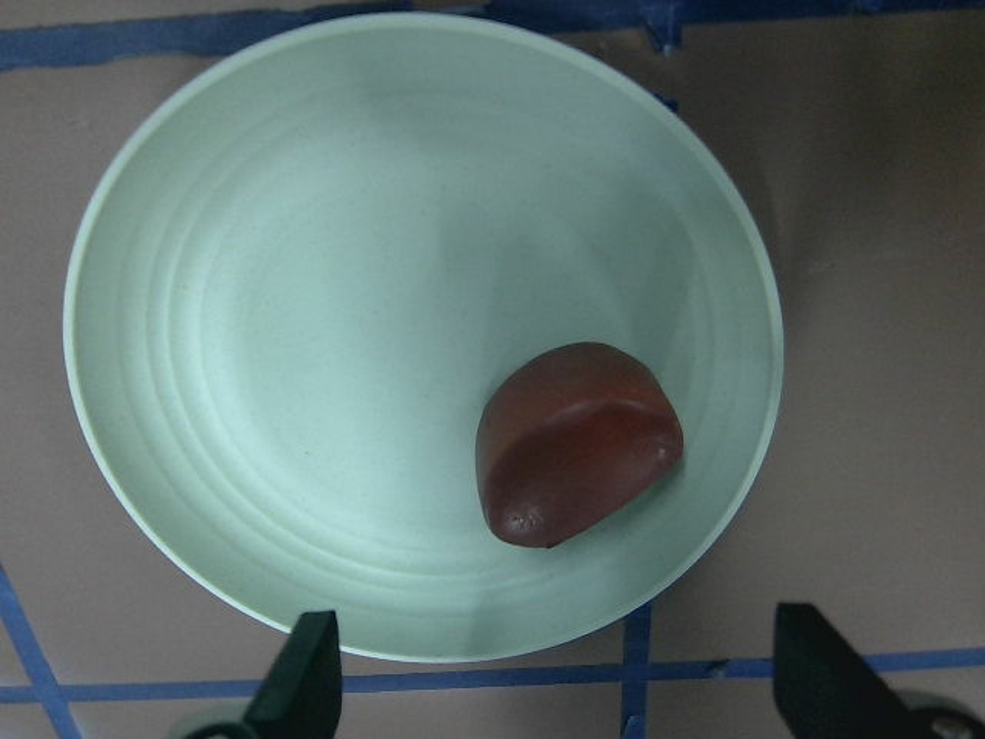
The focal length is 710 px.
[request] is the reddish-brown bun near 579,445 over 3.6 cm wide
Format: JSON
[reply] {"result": true}
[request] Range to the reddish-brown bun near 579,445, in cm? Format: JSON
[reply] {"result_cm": 19.3}
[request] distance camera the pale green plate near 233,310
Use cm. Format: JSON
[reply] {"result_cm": 21.4}
